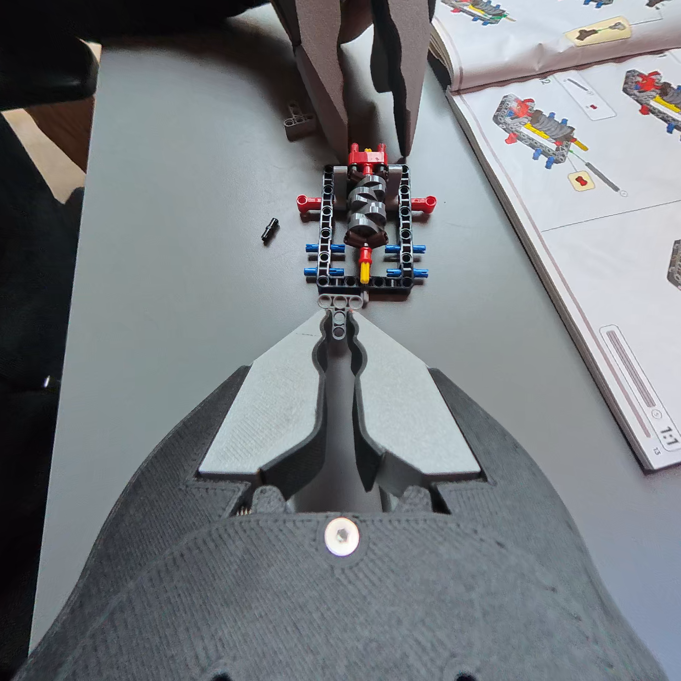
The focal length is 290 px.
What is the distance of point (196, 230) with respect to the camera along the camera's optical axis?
0.188 metres

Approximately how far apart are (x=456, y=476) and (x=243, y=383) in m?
0.064

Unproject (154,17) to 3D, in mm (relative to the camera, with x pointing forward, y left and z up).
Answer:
(240, 156, 272)

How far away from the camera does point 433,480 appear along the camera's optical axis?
0.063m

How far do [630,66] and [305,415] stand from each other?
0.346 metres

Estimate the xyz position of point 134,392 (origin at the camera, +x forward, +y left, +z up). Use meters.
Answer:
(0.156, 0.113, -0.029)

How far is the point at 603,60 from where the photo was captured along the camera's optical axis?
0.215 metres

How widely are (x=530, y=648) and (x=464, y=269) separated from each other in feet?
0.543

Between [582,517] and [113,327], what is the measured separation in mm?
263

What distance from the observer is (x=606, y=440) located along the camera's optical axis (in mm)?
141

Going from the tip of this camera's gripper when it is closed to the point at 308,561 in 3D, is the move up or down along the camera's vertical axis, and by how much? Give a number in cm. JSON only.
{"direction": "down", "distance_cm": 5.0}

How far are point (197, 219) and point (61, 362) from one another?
6.26 inches

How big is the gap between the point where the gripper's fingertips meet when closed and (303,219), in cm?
7.8

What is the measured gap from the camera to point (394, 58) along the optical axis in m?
0.172

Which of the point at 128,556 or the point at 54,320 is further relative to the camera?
the point at 54,320

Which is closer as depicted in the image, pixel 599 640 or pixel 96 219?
pixel 599 640

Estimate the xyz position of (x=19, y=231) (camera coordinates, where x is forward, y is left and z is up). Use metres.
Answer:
(0.219, 0.246, 0.084)

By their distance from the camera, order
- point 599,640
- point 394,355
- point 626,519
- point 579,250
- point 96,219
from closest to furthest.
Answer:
point 599,640 → point 394,355 → point 626,519 → point 579,250 → point 96,219

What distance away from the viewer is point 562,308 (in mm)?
160

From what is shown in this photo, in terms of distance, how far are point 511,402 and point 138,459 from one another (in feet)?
0.636

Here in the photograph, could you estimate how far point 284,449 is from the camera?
0.068 m

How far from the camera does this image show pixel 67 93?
0.268 meters

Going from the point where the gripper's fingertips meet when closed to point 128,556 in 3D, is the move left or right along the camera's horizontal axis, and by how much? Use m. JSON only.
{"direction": "left", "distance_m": 0.037}

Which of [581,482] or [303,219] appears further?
[303,219]

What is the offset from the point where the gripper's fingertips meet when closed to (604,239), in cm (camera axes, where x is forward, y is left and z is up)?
(1.7, -15.8, 4.6)

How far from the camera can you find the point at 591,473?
0.136m

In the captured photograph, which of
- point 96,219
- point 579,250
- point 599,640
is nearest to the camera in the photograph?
point 599,640
